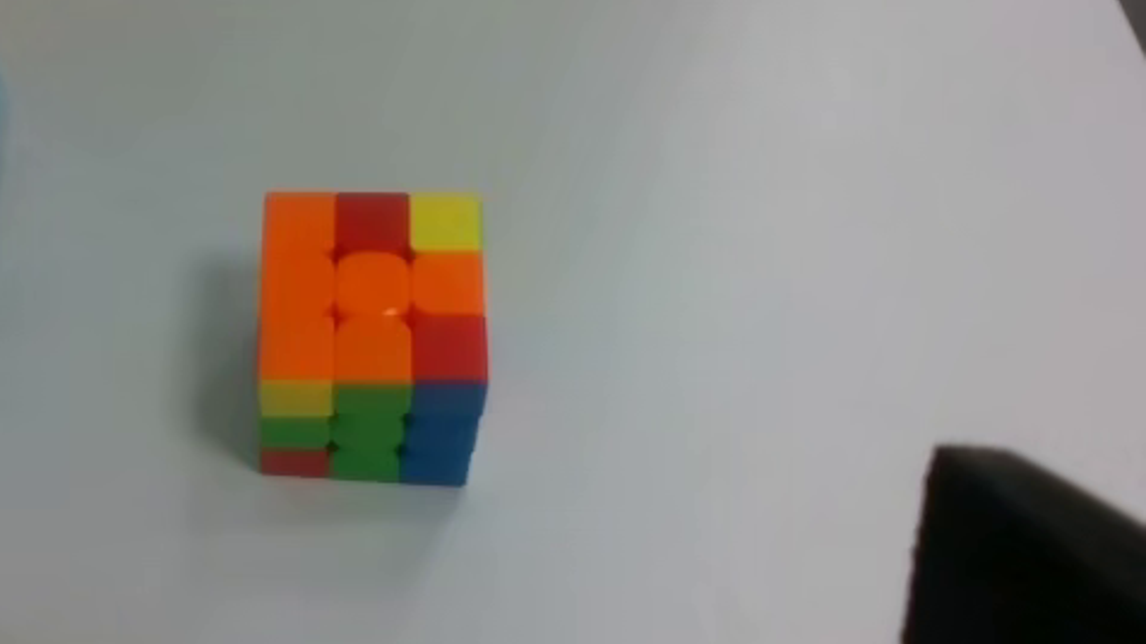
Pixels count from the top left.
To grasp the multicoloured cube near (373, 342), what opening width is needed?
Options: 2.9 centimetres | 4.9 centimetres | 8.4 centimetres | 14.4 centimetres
4.9 centimetres
